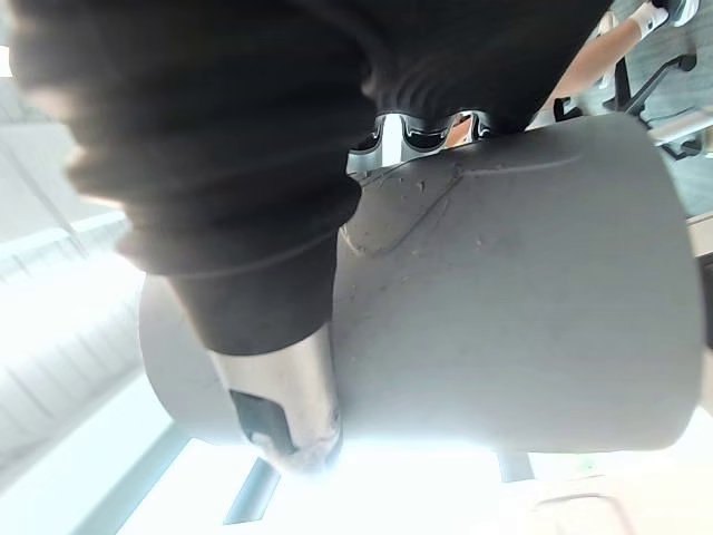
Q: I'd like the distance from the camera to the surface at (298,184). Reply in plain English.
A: The camera is 5.3 centimeters from the surface at (298,184).
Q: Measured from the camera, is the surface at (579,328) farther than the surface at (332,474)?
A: no
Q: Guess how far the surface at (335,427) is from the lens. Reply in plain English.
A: About 8.4 centimeters from the camera.
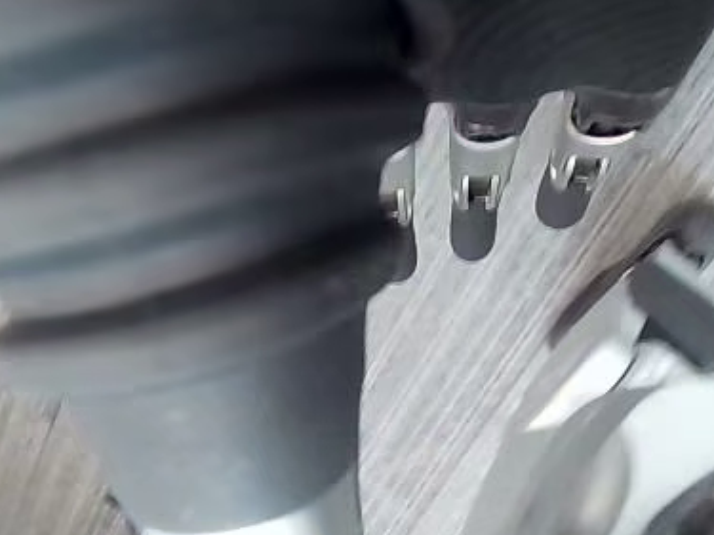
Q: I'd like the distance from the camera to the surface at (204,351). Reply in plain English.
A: The camera is 5.5 centimeters from the surface at (204,351).
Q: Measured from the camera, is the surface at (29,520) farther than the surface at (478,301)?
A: yes
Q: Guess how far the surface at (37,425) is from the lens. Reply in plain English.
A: About 83.5 centimeters from the camera.
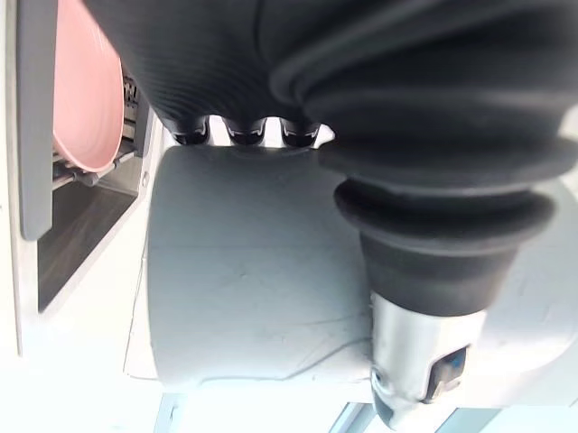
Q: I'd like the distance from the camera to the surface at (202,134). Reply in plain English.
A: The camera is 10.9 centimeters from the surface at (202,134).
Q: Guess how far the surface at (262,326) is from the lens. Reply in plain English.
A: About 8.1 centimeters from the camera.
